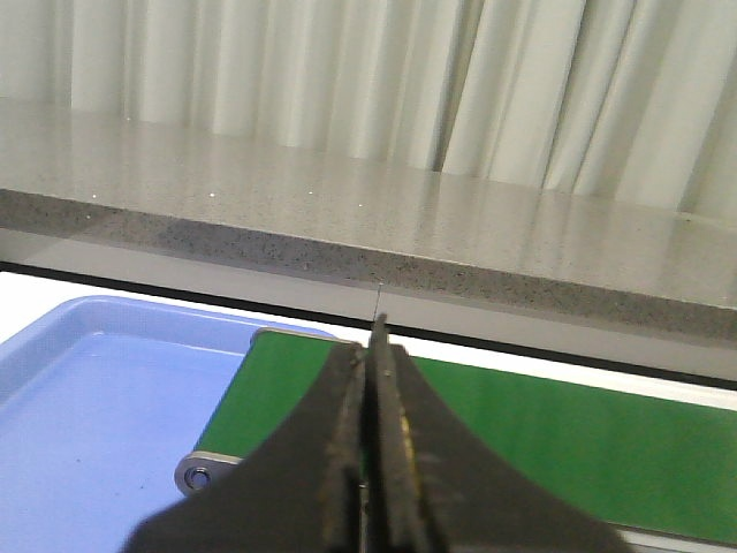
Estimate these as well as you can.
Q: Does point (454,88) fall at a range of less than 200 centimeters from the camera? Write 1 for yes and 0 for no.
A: 1
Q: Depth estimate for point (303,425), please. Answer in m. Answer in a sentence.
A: The estimated depth of point (303,425) from the camera is 0.083 meters.
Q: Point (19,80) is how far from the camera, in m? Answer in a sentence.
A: Point (19,80) sits 1.151 meters from the camera.
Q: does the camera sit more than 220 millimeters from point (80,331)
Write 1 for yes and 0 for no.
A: 1
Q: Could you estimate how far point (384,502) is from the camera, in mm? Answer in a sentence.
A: From the viewpoint of this photo, point (384,502) is 77 millimeters away.
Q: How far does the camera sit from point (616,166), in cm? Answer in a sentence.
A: In camera coordinates, point (616,166) has a depth of 114.2 centimeters.
